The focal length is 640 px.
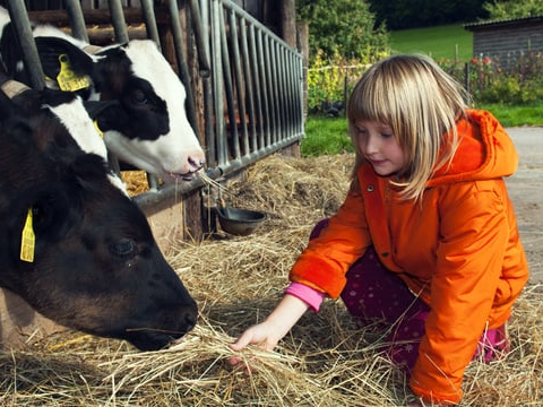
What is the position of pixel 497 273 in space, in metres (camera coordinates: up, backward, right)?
(-0.22, -2.05, 0.71)

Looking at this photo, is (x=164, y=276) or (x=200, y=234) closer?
(x=164, y=276)

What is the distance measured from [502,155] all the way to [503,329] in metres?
0.70

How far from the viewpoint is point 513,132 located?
12.9m

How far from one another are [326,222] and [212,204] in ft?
6.74

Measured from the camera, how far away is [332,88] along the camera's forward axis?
23.4 m

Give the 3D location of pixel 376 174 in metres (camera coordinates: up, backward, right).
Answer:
(0.10, -2.33, 0.38)

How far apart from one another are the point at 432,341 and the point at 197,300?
1321mm

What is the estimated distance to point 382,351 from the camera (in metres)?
2.31

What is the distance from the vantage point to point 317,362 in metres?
2.21

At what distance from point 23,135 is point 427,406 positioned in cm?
148

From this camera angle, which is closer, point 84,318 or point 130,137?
point 84,318

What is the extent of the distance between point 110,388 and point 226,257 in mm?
1787

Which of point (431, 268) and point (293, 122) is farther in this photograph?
point (293, 122)

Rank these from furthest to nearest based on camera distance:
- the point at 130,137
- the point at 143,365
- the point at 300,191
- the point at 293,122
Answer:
the point at 293,122 → the point at 300,191 → the point at 130,137 → the point at 143,365

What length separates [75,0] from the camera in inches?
117

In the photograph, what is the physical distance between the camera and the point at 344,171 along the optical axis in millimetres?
7162

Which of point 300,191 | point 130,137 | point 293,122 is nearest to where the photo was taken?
point 130,137

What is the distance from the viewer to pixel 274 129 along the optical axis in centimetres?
762

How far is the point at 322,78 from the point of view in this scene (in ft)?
78.8

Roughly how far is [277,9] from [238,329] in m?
7.85

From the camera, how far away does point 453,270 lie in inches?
78.7

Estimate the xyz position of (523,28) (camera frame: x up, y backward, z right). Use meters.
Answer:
(9.26, -34.54, 13.32)
